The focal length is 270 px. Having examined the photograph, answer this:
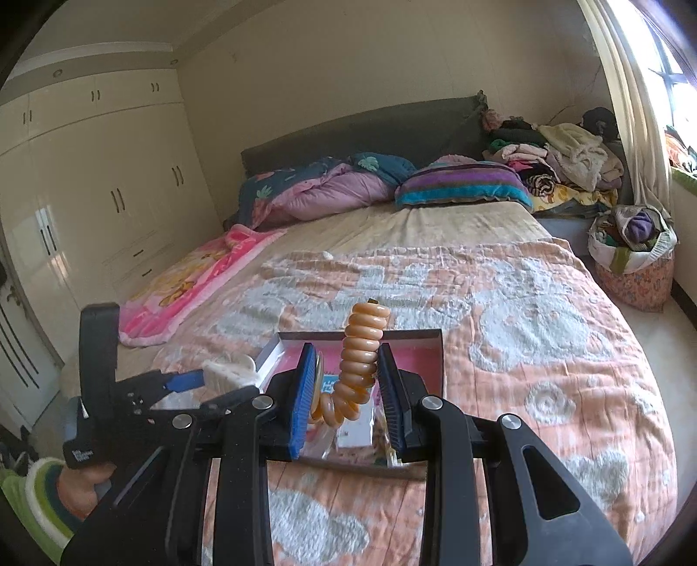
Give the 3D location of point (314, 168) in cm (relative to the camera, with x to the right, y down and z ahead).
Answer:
(-18.5, -66.4, 141.0)

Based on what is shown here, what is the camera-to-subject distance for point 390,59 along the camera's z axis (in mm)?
1589

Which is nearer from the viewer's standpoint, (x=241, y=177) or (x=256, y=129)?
(x=256, y=129)

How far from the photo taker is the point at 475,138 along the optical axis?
1.570m

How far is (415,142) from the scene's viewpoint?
5.704ft

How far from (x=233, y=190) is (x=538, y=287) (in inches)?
113.85

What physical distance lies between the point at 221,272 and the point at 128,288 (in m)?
1.680

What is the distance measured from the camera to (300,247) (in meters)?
1.067

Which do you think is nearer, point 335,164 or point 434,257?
point 434,257

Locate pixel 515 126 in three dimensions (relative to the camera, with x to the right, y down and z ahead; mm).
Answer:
(1154, -1085, 1319)

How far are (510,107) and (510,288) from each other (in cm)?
193.3

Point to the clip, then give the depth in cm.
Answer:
(231, 370), 22.2 cm

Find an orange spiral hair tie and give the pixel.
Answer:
(362, 348)

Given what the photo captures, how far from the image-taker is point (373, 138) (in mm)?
1833

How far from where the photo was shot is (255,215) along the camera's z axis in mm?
1410

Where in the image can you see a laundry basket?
(632, 257)

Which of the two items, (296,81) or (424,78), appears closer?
(424,78)

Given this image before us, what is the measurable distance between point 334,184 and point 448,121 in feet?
3.591

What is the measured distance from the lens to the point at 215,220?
2.809 meters

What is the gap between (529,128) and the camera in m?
1.273
